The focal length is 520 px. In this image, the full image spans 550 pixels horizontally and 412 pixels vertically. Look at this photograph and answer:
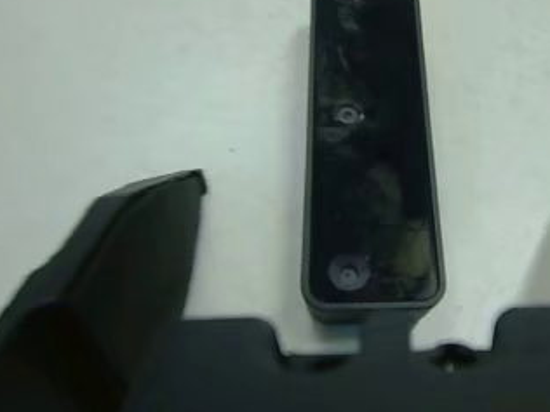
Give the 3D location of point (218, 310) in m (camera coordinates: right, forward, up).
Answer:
(-0.012, 0.117, -0.022)

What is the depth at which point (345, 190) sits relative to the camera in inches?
4.12

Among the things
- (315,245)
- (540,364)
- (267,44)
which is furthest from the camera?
(267,44)

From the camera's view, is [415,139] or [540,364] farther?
[415,139]

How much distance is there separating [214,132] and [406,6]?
0.188ft

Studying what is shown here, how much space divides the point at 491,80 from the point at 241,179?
0.246 feet

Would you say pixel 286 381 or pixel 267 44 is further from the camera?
pixel 267 44

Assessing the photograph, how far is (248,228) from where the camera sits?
124 millimetres

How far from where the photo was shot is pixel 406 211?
0.332ft

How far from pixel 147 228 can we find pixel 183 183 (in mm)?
19

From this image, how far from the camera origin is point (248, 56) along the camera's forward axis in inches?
5.76

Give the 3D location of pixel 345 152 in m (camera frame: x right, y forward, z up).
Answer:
(0.015, 0.108, 0.011)

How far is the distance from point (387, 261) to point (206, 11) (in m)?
0.096

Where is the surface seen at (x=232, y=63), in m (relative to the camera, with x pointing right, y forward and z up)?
(-0.011, 0.145, 0.039)

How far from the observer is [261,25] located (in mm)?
151

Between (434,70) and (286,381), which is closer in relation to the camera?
(286,381)

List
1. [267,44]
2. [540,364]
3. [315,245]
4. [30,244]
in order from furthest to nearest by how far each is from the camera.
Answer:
[267,44] → [30,244] → [315,245] → [540,364]

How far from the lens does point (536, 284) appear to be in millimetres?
111

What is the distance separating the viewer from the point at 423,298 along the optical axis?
9.3cm

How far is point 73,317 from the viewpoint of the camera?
81mm

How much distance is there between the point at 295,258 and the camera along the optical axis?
12.0 centimetres

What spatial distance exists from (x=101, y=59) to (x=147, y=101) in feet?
0.061
